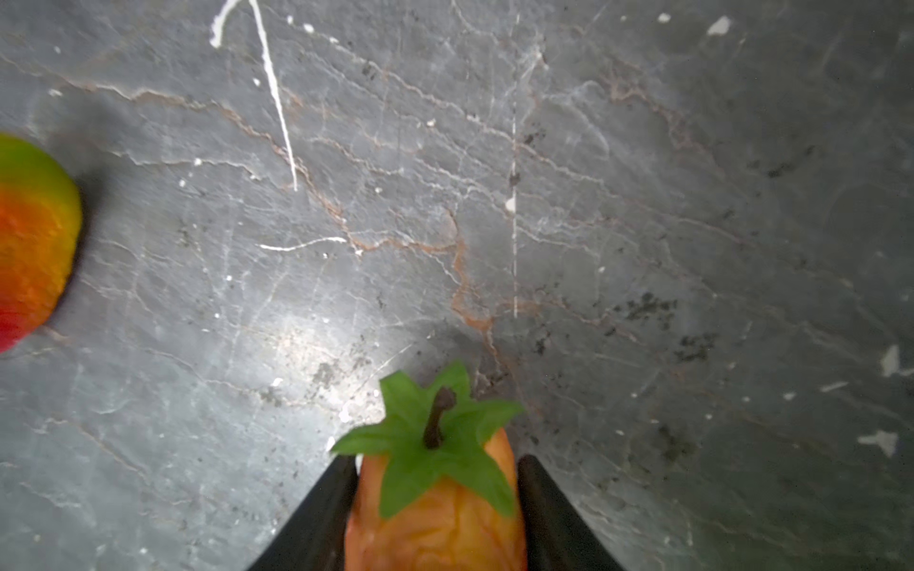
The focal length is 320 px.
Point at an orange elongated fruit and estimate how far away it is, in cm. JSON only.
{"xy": [436, 514], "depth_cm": 6.8}
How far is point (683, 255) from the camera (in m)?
0.099
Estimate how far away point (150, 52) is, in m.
0.111
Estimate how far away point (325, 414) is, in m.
0.118
